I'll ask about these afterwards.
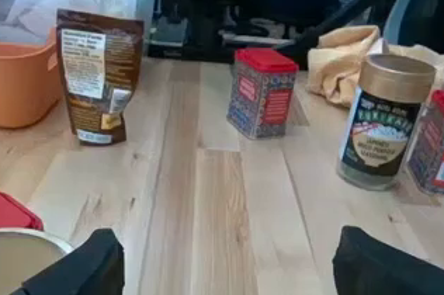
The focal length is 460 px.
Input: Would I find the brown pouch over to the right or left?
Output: left
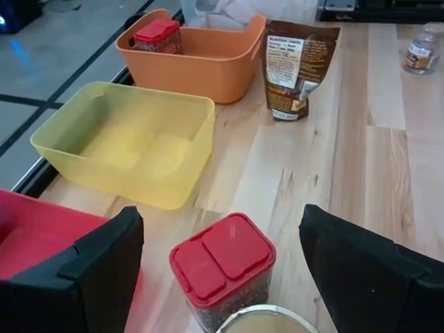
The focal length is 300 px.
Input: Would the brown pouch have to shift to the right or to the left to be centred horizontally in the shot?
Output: left
